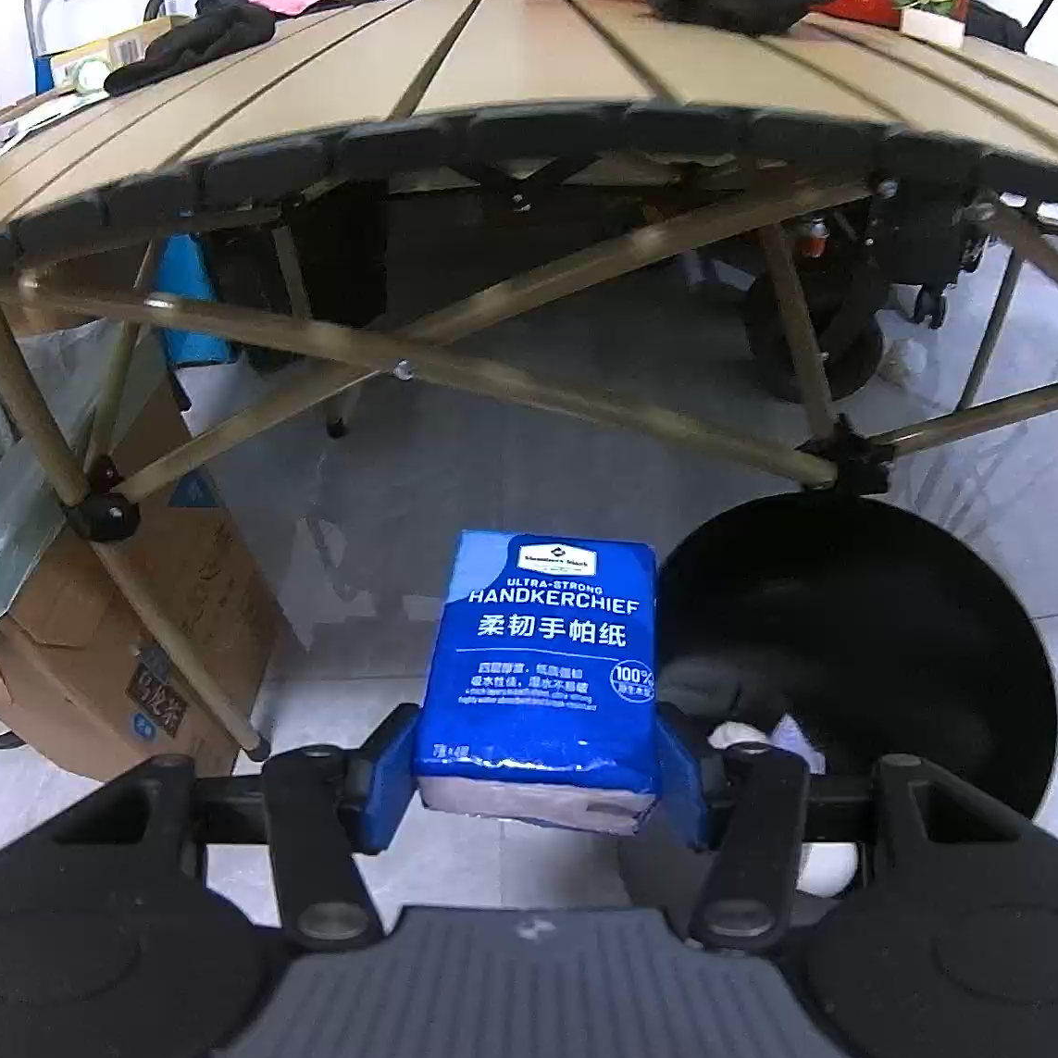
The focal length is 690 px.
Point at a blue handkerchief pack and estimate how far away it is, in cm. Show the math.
Position in the image: (543, 664)
Edge pixels: (428, 670), (654, 690)
Size in pixels = √((654 - 428)² + (690 - 670)²) = 227 px
Actual size ≈ 4.9 cm
Depth = focal length × actual size / size in pixels = 690 × 4.9 / 227 = 14.9 cm
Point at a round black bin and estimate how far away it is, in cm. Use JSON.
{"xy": [866, 659], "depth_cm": 40.6}
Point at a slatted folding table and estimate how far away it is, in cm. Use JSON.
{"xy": [543, 85], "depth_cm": 13.6}
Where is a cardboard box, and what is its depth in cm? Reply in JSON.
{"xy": [109, 652], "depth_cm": 37.7}
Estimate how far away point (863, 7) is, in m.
0.328
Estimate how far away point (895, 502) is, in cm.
70.2
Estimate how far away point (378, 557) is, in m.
0.688
